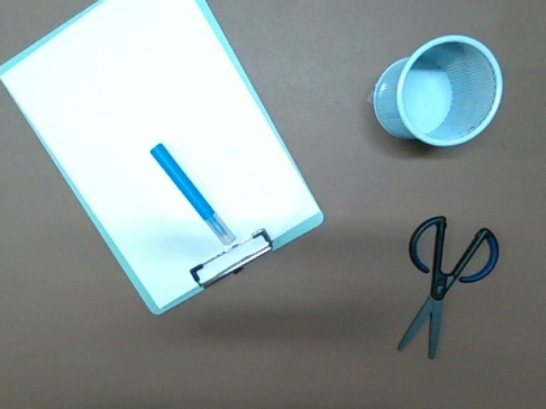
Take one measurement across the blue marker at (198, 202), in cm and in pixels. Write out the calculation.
Real size: about 13.0 cm
Edges: (155, 146), (230, 243)
Apparent size = sqrt((230 - 155)^2 + (243 - 146)^2) = 123 px
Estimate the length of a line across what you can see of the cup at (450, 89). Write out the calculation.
Real size: about 11.1 cm
Edges: (385, 129), (497, 61)
Apparent size = sqrt((497 - 385)^2 + (129 - 61)^2) = 131 px
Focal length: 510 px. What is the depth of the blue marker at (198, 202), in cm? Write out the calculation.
Distance from the camera = focal length * real size / apparent size = 510 * 13.0 / 123 = 53.9 cm
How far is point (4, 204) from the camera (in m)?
0.55
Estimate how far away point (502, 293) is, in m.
0.57
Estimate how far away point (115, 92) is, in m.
0.52
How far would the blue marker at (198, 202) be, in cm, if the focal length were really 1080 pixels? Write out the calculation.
Distance from the camera = focal length * real size / apparent size = 1080 * 13.0 / 123 = 114.1 cm
